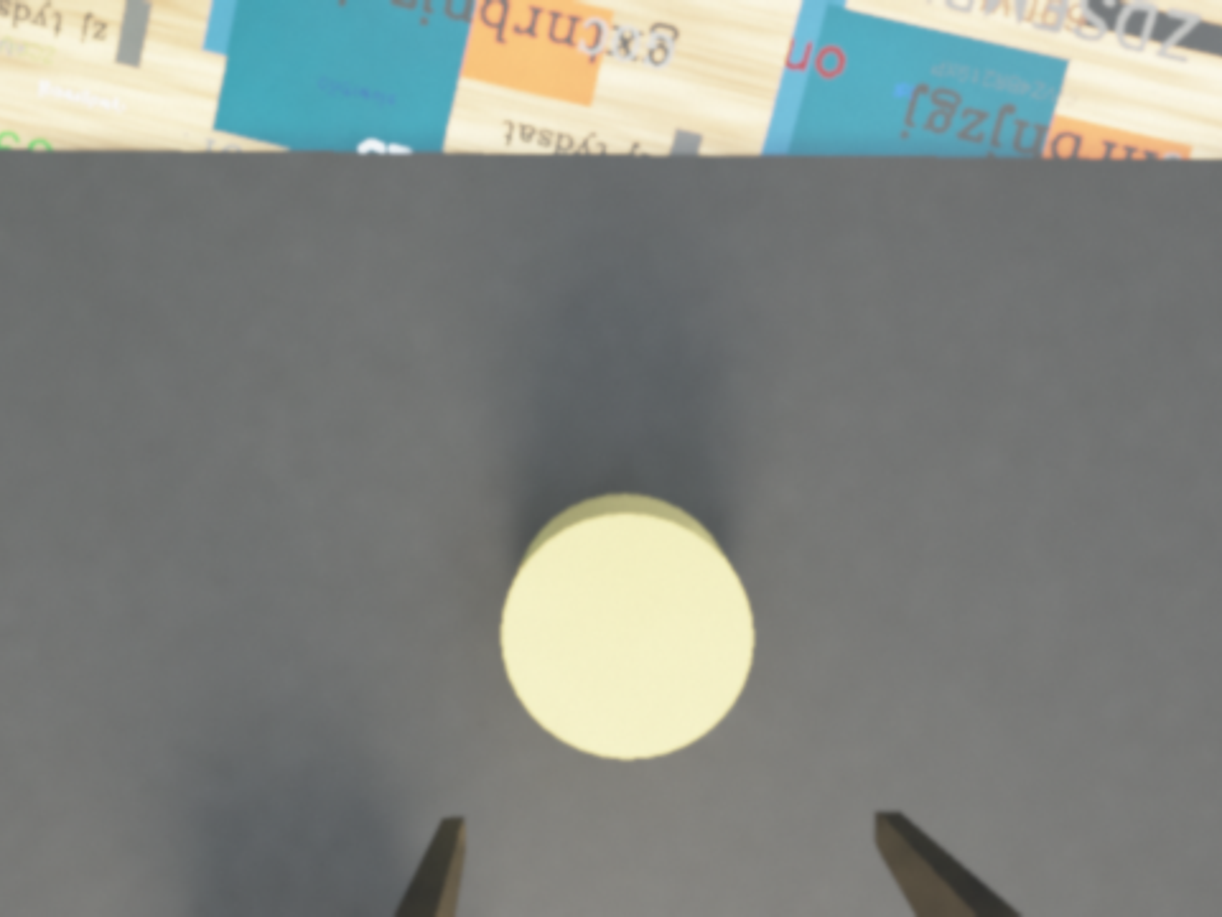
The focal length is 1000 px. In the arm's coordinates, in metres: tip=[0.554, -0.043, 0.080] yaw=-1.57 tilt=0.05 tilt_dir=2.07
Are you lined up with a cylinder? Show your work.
Cylinder: at (627, 627)
Going straight down, the gripper lands at: (645, 656)
Offset right in the image ≈ -0.004 m
Offset up in the image ≈ 0.007 m
Image right, in the arm's axes = (cos(yaw), sin(yaw)) = (cos(-1.57), sin(-1.57)) = (0.001, -1.000)
Image up, in the arm's axes = (-sin(yaw), cos(yaw)) = (1.000, 0.001)
Move = offset right * image right + offset up * image up = -0.004 * (0.001, -1.000) + 0.007 * (1.000, 0.001) = (0.007, 0.004) m
Goal = tip + move = (0.554, -0.043) + (0.007, 0.004) = (0.561, -0.039) m
Length of the move = sqrt(0.007^2 + 0.004^2) = 0.008 m
Lined up (within 0.02 m)? 0.008 < 0.02, so yes
